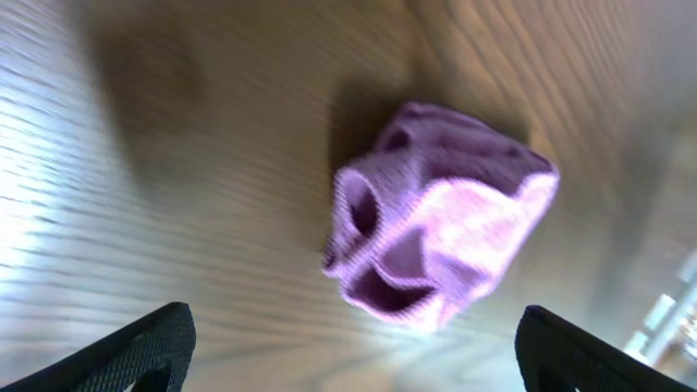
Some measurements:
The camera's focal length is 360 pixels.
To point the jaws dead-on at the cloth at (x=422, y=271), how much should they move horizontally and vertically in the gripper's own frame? 3.7 centimetres to the right; 4.4 centimetres down
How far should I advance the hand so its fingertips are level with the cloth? 7.7 centimetres
